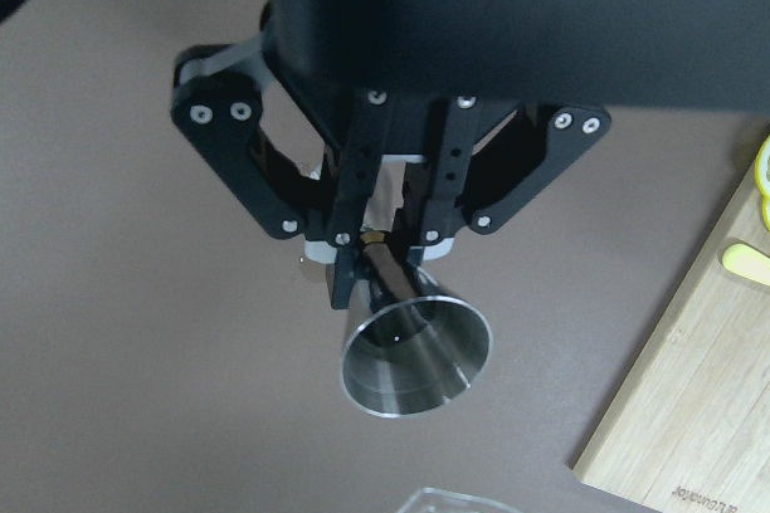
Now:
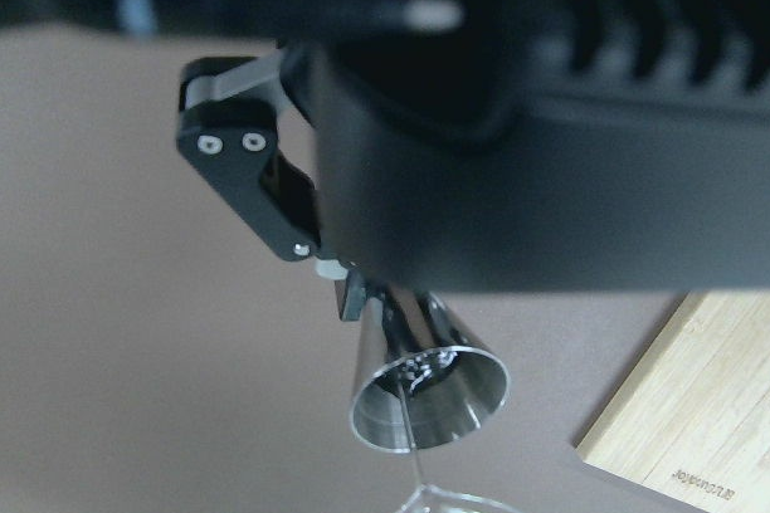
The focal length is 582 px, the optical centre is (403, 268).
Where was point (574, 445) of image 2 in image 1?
[570, 466]
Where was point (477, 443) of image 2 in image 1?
[472, 466]
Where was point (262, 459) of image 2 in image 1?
[255, 495]
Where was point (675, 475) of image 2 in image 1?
[674, 493]
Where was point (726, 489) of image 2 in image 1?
[728, 505]
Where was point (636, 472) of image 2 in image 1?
[634, 491]
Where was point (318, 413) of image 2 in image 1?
[310, 443]
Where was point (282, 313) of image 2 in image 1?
[270, 341]
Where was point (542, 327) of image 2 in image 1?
[528, 345]
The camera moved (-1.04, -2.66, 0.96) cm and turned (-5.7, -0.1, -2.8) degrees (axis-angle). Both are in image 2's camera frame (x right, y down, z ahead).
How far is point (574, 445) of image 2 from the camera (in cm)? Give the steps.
In image 1: (570, 466)
Lens distortion: small
Without the rotation = (570, 466) rotated by (5.7, 0.1, 2.8) degrees = (558, 411)
Disparity in y = 411 - 445 = -34 px
Pixels from centre = 411 - 268 = 143 px
Depth = (focal length · move down - pixels from centre · move ahead) / disparity = (582 · (-2.66) - 143 · 0.96) / (-34) = (-1548.12 - 137.28) / (-34) = -1685.4 / (-34) = 49.6 cm
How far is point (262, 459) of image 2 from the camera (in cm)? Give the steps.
In image 1: (255, 495)
Lens distortion: small
Without the rotation = (255, 495) rotated by (5.7, 0.1, 2.8) degrees = (252, 423)
Disparity in y = 423 - 459 = -36 px
Pixels from centre = 423 - 268 = 155 px
Depth = (focal length · move down - pixels from centre · move ahead) / disparity = (582 · (-2.66) - 155 · 0.96) / (-36) = (-1548.12 - 148.8) / (-36) = -1696.92 / (-36) = 47.1 cm
